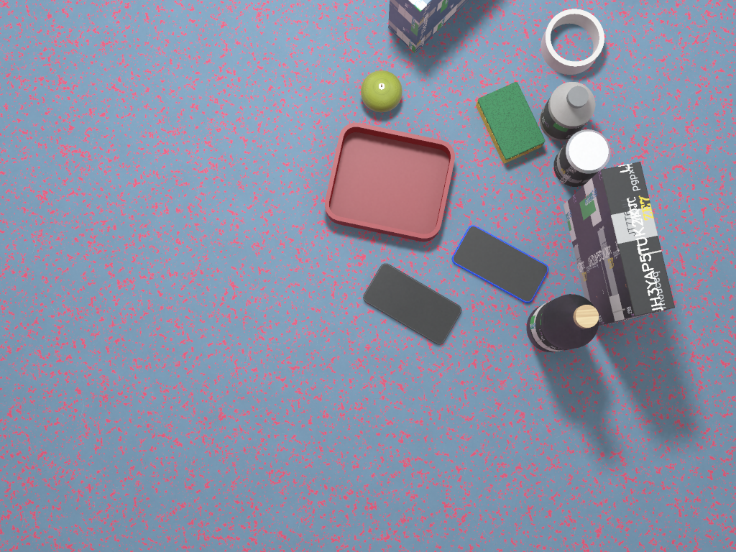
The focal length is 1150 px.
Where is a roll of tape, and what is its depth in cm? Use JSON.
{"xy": [582, 21], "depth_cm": 180.7}
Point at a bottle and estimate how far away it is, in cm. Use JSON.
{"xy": [567, 111], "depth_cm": 168.6}
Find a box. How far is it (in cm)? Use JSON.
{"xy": [618, 246], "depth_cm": 150.0}
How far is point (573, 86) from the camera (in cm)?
169.3
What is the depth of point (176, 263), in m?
1.793
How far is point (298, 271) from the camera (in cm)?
179.1
